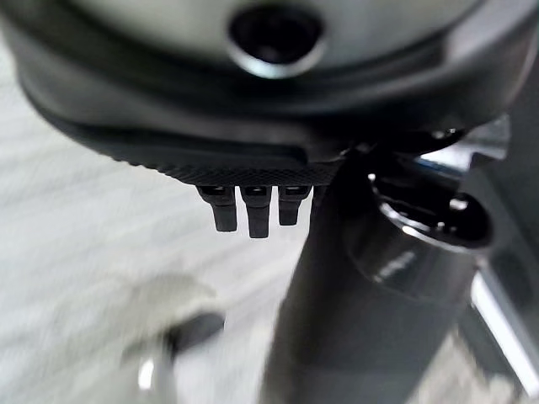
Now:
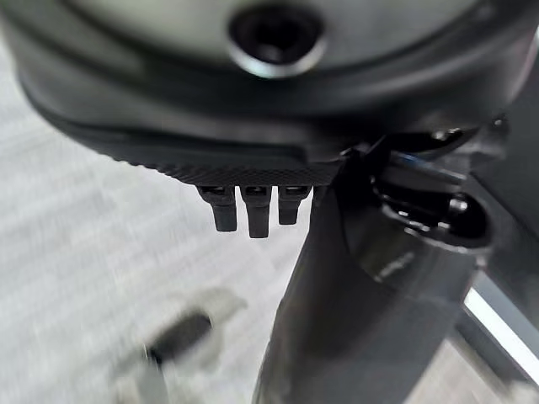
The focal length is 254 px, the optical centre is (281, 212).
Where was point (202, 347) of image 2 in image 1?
[239, 288]
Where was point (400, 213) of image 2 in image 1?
on the gripper
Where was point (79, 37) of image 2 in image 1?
on the gripper
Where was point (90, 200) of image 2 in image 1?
hidden
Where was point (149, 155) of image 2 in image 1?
on the gripper
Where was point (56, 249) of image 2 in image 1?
[126, 181]
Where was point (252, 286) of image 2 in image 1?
[286, 246]
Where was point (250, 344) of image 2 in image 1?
[279, 294]
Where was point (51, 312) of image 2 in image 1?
[118, 234]
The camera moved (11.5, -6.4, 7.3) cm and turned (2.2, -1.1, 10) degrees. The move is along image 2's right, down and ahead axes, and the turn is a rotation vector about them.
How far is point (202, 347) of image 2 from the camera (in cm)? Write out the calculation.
In image 1: (239, 288)
Lens distortion: small
Without the rotation = (239, 288) rotated by (-2.2, 1.1, -10) degrees = (258, 304)
Parallax in x = 258 - 202 = 56 px
Pixels from centre = 258 - 281 = -23 px
Depth = (focal length · move right - pixels from centre · move ahead) / parallax = (254 · 11.5 - (-23) · 7.3) / 56 = (2921 - (-167.9)) / 56 = 3088.9 / 56 = 55.2 cm
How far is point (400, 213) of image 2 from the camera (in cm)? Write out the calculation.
In image 1: it moves with the camera, so can't triangulate
Depth ≈ 6.0 cm
